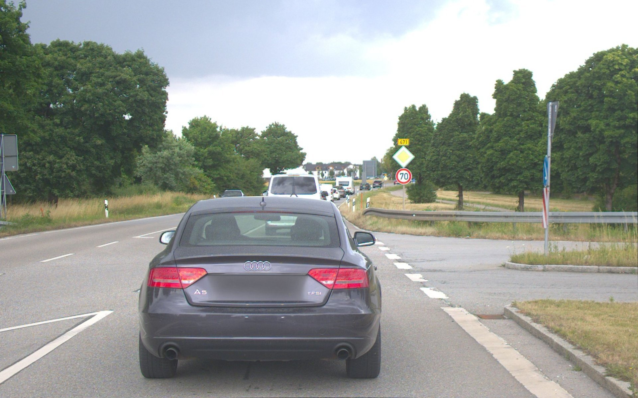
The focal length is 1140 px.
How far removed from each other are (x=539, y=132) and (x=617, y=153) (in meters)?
18.6

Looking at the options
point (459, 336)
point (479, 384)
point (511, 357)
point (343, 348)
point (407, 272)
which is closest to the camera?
point (343, 348)

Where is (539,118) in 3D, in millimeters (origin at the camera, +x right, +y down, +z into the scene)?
(15482, -5316, 79287)

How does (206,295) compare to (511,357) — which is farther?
(511,357)

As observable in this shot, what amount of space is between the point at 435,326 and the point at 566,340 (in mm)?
1986

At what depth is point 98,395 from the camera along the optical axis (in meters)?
8.18

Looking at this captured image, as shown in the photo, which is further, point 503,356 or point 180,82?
point 180,82

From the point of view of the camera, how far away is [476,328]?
12136 mm

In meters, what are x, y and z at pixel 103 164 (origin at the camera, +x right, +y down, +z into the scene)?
(-12.36, -1.74, 66.08)

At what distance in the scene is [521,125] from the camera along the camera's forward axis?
260 ft

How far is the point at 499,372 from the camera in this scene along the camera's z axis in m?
9.22

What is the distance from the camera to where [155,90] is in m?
67.5

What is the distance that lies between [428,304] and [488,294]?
1.79m

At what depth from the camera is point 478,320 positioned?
41.9ft

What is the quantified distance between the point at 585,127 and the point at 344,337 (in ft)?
182

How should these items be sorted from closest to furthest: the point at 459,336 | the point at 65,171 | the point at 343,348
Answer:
the point at 343,348 < the point at 459,336 < the point at 65,171

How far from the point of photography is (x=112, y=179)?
2916 inches

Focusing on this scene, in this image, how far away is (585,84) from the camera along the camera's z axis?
61.9m

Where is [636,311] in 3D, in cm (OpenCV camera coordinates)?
(365, 133, 1303)

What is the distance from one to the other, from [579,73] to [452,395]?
5774 cm

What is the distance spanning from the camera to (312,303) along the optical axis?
7.73 metres

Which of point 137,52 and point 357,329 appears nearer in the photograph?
point 357,329

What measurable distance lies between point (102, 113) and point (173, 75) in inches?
232
